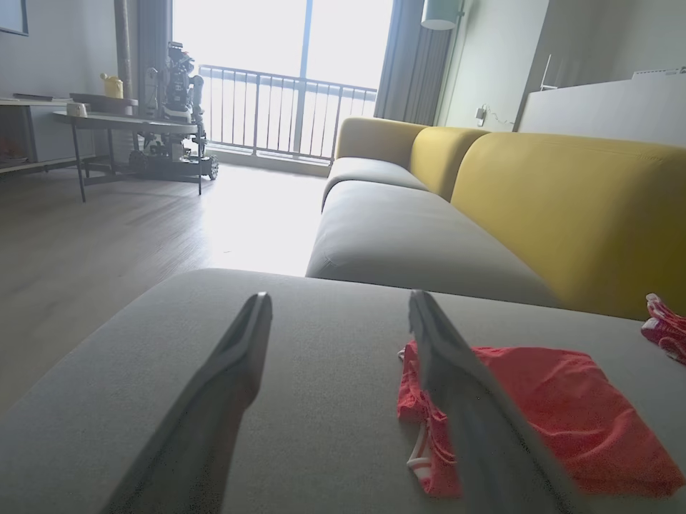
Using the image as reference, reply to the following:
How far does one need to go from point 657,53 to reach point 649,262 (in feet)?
3.802

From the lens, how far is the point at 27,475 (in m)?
0.229

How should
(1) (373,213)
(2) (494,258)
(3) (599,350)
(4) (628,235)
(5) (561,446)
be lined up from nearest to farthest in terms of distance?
(5) (561,446) → (3) (599,350) → (4) (628,235) → (2) (494,258) → (1) (373,213)

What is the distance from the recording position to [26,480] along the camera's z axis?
22.5cm

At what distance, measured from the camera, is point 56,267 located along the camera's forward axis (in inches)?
50.35

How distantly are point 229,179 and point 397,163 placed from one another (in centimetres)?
147.6

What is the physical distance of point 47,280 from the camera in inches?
46.54

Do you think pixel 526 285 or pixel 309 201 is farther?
pixel 309 201

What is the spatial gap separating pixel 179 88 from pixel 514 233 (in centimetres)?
268.5

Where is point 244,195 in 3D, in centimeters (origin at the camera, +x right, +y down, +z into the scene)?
(-74.2, -46.8, 264.9)

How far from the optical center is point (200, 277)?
55.6 centimetres

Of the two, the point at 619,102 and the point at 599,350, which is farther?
the point at 619,102

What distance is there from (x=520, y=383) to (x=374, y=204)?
944 mm

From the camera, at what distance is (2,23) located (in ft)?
6.478

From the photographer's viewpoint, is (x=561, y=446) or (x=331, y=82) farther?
(x=331, y=82)

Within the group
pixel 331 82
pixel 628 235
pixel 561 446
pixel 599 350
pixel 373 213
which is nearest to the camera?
pixel 561 446

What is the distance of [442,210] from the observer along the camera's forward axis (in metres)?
1.307

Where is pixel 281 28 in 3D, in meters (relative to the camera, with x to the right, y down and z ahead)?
(-0.642, -2.380, 3.666)

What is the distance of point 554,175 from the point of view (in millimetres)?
949

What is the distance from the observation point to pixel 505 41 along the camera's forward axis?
2148 mm

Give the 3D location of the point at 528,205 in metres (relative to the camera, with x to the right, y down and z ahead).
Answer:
(0.549, -0.154, 1.039)

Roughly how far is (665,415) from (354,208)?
0.921 meters

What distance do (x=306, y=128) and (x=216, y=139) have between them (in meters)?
1.030
